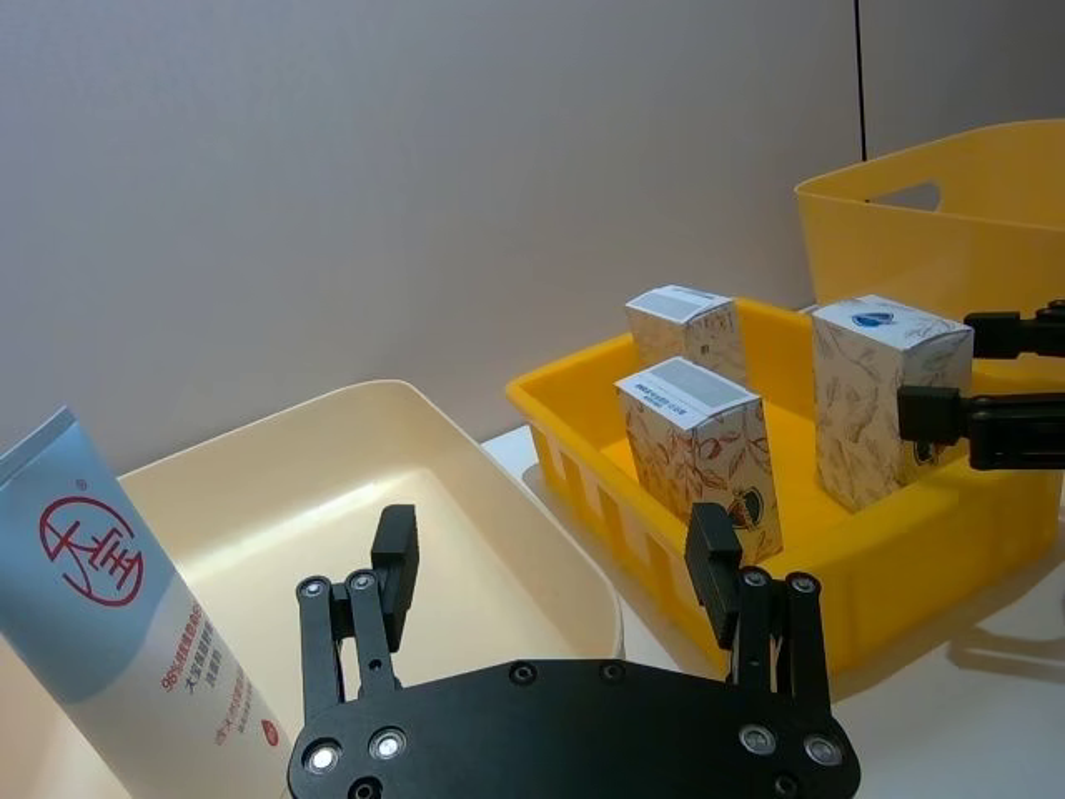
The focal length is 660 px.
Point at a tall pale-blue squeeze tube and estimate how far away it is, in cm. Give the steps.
Location: (102, 616)
Edge pixels: (47, 688), (189, 592)
Apparent size = √((189 - 47)² + (688 - 592)²) = 171 px
True size ≈ 5.2 cm
Depth = focal length × true size / apparent size = 660 × 5.2 / 171 = 20.1 cm
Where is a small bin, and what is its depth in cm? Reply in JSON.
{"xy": [896, 561], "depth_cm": 23.6}
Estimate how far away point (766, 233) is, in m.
0.556
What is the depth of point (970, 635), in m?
0.254
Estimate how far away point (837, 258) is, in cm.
47.0
